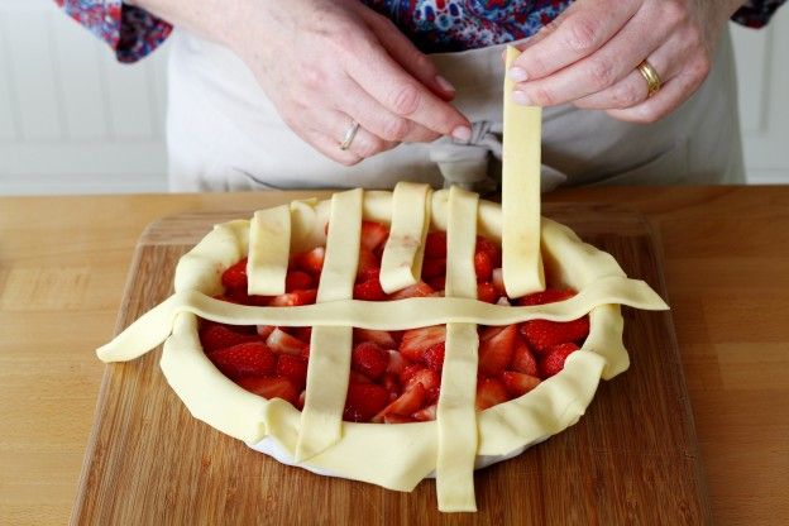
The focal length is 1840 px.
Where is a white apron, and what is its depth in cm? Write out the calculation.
Position in the image: (572, 137)
Edge pixels: (167, 127), (739, 142)
Span in pixels = sqrt((739 - 167)^2 + (142 - 127)^2) = 572 px
Actual span ≈ 40.4 cm
Depth = focal length * actual span / span in pixels = 1840 * 40.4 / 572 = 130.0 cm
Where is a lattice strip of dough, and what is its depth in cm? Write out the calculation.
Position in the image: (459, 364)
Edge pixels: (454, 508), (462, 190)
Span in pixels = sqrt((462 - 454)^2 + (508 - 190)^2) = 318 px
Actual span ≈ 17.7 cm
Depth = focal length * actual span / span in pixels = 1840 * 17.7 / 318 = 102.4 cm
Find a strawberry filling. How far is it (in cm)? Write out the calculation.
Position in the image: (390, 354)
Edge pixels: (200, 335), (583, 339)
Span in pixels = sqrt((583 - 200)^2 + (339 - 335)^2) = 383 px
Actual span ≈ 22.1 cm
Depth = focal length * actual span / span in pixels = 1840 * 22.1 / 383 = 106.2 cm
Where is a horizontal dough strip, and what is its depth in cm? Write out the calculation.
Position in the image: (374, 311)
Edge pixels: (96, 352), (663, 301)
Span in pixels = sqrt((663 - 96)^2 + (352 - 301)^2) = 569 px
Actual span ≈ 33.3 cm
Depth = focal length * actual span / span in pixels = 1840 * 33.3 / 569 = 107.7 cm
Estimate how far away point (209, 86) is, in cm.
131.0
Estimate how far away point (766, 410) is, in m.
1.088
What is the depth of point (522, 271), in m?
1.095
